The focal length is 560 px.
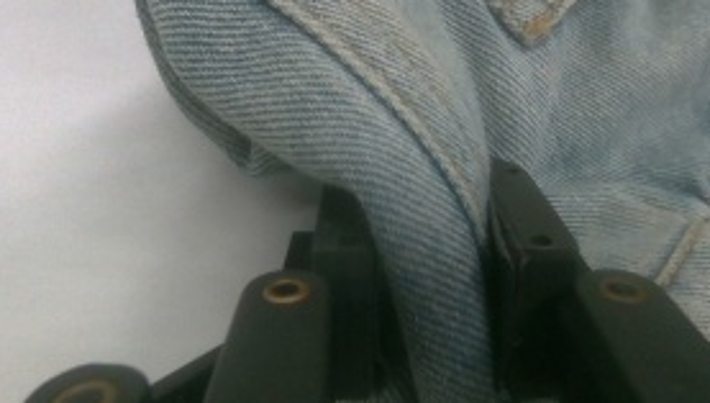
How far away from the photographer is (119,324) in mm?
100

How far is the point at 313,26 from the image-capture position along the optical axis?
0.066 metres

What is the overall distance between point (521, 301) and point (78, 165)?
83mm

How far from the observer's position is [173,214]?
109mm

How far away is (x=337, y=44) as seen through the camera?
0.067 m

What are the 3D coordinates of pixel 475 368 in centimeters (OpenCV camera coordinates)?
(1.7, 2.4, 8.0)

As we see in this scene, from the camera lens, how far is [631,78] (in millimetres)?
118

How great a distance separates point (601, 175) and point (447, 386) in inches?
2.78

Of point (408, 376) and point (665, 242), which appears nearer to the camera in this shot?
point (408, 376)

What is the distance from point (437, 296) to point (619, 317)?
22 mm

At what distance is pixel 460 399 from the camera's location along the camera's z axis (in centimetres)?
8.0

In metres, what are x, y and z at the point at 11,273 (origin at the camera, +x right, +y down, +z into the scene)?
(-0.058, 0.012, 0.097)

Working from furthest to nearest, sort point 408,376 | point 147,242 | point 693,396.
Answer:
point 147,242 → point 408,376 → point 693,396

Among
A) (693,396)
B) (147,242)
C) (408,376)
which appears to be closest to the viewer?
(693,396)

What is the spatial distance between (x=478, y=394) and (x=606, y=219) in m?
0.059

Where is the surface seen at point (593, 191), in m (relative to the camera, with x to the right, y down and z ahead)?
(0.054, -0.002, 0.124)

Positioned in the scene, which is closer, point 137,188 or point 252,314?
point 252,314

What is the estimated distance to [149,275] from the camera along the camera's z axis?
0.104m

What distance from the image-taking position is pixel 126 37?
0.382 feet

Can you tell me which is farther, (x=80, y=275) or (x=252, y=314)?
(x=80, y=275)

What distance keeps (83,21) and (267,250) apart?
0.061 meters

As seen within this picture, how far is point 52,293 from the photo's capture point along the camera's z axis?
98mm

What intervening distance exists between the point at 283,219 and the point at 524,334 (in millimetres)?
55
